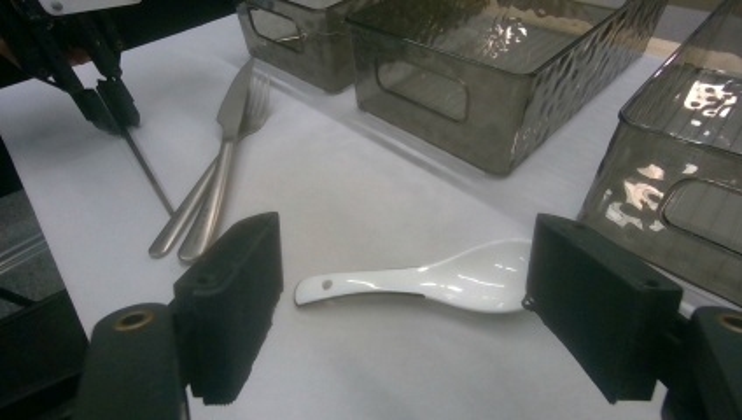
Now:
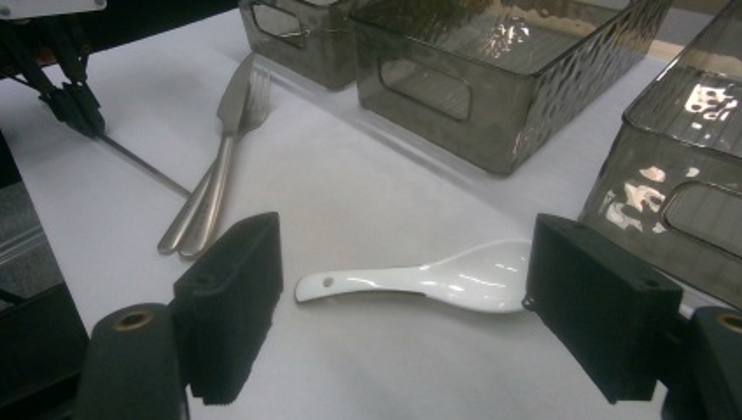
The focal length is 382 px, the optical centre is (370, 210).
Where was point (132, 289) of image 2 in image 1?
[131, 294]
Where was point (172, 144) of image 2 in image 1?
[171, 149]
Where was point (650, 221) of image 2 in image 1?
[648, 219]
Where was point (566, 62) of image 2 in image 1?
[562, 61]
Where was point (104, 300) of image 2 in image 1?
[103, 304]
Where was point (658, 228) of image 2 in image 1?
[657, 226]
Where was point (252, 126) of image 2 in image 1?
[252, 130]
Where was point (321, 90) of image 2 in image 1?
[319, 93]
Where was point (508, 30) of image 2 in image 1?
[505, 30]
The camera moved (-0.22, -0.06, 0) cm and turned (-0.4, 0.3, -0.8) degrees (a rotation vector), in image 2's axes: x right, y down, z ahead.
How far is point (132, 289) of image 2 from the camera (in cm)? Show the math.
In image 1: (131, 294)
Lens distortion: small
Without the rotation = (131, 294) rotated by (0.4, -0.3, 0.8) degrees = (127, 288)
Parallax in x = 127 - 132 = -5 px, too small to triangulate
Depth ≈ 21.9 cm
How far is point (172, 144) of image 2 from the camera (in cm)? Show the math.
In image 1: (171, 149)
Lens distortion: small
Without the rotation = (171, 149) rotated by (0.4, -0.3, 0.8) degrees = (169, 143)
Parallax in x = 169 - 172 = -3 px, too small to triangulate
Depth ≈ 31.5 cm
